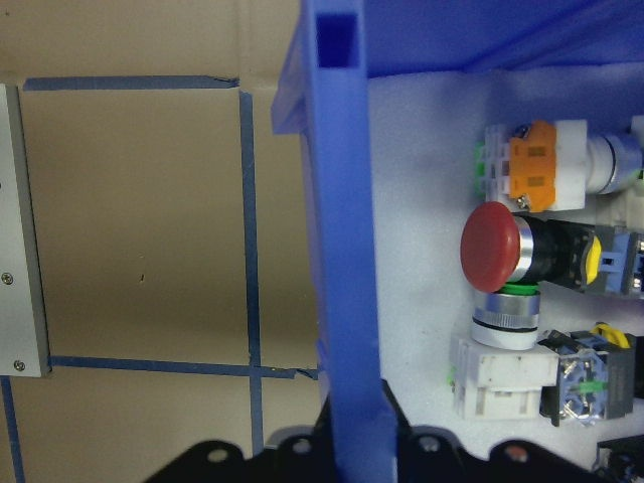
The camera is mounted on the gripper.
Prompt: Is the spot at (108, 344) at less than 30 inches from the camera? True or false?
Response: True

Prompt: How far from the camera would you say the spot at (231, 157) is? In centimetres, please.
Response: 37.2 centimetres

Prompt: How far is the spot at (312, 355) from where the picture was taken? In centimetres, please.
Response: 39.7 centimetres

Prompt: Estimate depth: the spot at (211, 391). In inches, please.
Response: 16.2 inches

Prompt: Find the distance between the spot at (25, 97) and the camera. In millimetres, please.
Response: 380 millimetres

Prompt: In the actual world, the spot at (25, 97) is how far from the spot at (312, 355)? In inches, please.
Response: 12.6 inches

